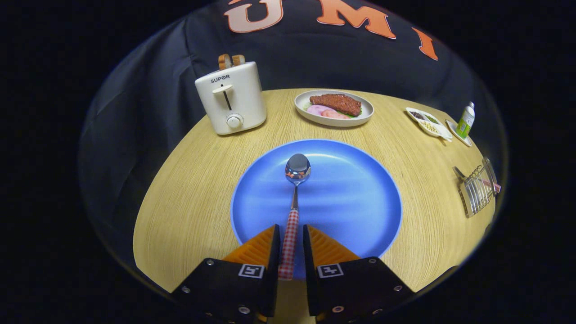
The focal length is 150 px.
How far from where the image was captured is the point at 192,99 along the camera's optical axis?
21.37 inches

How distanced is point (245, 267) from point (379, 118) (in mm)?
423

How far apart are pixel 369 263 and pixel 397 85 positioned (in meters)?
0.775

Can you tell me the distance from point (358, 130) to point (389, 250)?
0.265 meters

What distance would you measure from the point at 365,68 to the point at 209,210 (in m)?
0.742

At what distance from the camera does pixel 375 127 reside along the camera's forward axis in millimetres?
290

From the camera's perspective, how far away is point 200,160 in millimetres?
255

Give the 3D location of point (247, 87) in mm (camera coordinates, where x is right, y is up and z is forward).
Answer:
(-80, 168, 221)

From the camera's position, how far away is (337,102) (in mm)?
325

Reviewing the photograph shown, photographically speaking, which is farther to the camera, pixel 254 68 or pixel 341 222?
pixel 254 68

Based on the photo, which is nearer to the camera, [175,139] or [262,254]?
[262,254]

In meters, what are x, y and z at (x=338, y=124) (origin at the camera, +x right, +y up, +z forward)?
(0.094, 0.100, 0.276)

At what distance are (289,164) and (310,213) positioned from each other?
0.279 feet

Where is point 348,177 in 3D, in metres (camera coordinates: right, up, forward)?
(0.080, -0.016, 0.197)

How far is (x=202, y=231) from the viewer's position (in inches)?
6.20

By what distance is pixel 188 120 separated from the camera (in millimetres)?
600

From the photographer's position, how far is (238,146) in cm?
27.4

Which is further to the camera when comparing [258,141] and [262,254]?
[258,141]

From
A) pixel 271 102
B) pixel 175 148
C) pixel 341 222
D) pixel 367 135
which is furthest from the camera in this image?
pixel 271 102

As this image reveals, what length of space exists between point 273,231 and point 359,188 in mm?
127

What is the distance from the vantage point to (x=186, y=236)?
0.149 meters

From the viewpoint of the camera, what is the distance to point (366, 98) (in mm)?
408

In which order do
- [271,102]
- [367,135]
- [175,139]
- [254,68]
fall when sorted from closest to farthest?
[254,68], [367,135], [271,102], [175,139]
